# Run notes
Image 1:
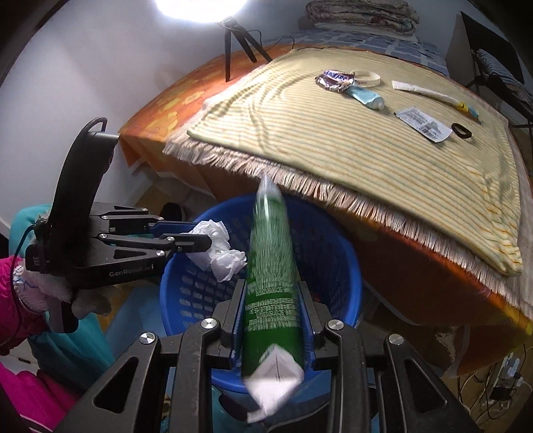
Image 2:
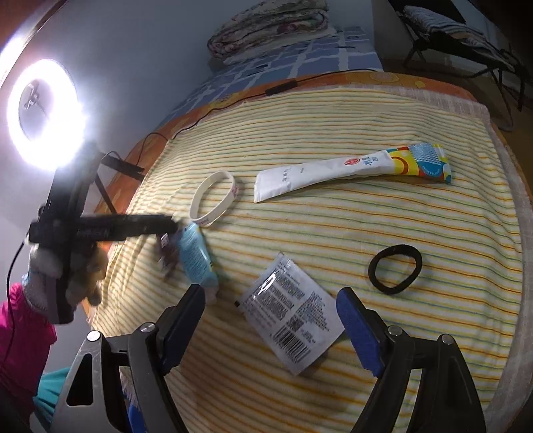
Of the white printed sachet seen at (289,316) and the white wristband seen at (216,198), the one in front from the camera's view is the white printed sachet.
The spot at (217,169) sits 0.26m from the camera.
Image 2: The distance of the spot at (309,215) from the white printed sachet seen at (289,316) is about 0.09m.
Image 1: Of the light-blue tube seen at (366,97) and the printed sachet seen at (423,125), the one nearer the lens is the printed sachet.
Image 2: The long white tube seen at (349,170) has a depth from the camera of 0.16m.
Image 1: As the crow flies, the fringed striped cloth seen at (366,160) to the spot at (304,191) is 0.08m.
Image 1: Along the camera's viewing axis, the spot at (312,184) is 0.20m out.
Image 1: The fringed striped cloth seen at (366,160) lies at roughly 0.19m from the camera.
